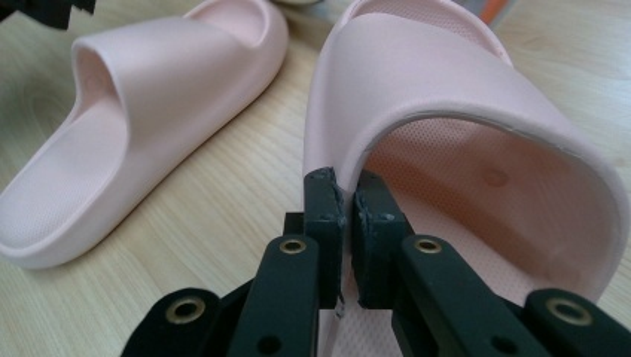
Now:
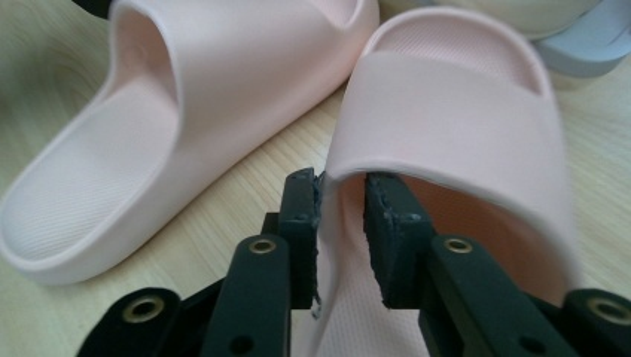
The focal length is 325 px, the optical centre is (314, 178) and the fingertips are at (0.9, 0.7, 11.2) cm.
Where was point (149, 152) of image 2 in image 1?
[111, 158]
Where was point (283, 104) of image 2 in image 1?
[213, 109]
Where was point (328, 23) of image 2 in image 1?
[239, 44]
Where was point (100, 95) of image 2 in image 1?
[69, 118]
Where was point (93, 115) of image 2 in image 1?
[64, 133]
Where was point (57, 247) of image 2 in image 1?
[38, 236]
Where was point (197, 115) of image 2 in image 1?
[142, 123]
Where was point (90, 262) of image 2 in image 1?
[66, 247]
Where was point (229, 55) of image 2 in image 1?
[161, 76]
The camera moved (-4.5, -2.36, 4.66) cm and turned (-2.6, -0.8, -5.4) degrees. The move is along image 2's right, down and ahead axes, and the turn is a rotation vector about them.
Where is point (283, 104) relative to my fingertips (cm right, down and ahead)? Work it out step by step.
Match in image 1: (213, 109)
Lens distortion: small
Corrected for the turn = (213, 109) rotated by (2.6, 0.8, 5.4) degrees = (225, 85)
Parallax in x = 225 - 283 = -58 px
Pixels from centre = 225 - 314 = -89 px
Depth = (focal length * move right - pixels from centre * move ahead) / parallax = (325 * (-4.5) - (-89) * 4.66) / (-58) = (-1462.5 - (-414.74)) / (-58) = -1047.76 / (-58) = 18.1 cm
Right of the camera = (x - centre x) * depth / focal length = (283 - 314) * 18.1 / 325 = -1.7 cm
Down from the camera = (y - centre y) * depth / focal length = (104 - 178) * 18.1 / 325 = -4.1 cm
Offset = (right, down, depth) - fingertips = (-1.7, -4.1, 18.1) - (0.9, 0.7, 11.2) = (-2.6, -4.8, 6.9) cm
Between the fingers? no
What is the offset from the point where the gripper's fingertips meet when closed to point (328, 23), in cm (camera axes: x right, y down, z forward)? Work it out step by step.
Match in image 1: (239, 44)
Lens distortion: small
Corrected for the turn = (239, 44) rotated by (2.6, 0.8, 5.4) degrees = (256, 20)
Parallax in x = 256 - 328 = -72 px
Pixels from centre = 256 - 314 = -58 px
Depth = (focal length * move right - pixels from centre * move ahead) / parallax = (325 * (-4.5) - (-58) * 4.66) / (-72) = (-1462.5 - (-270.28)) / (-72) = -1192.22 / (-72) = 16.6 cm
Right of the camera = (x - centre x) * depth / focal length = (328 - 314) * 16.6 / 325 = 0.7 cm
Down from the camera = (y - centre y) * depth / focal length = (23 - 178) * 16.6 / 325 = -7.9 cm
Offset = (right, down, depth) - fingertips = (0.7, -7.9, 16.6) - (0.9, 0.7, 11.2) = (-0.2, -8.6, 5.4) cm
Between the fingers? no
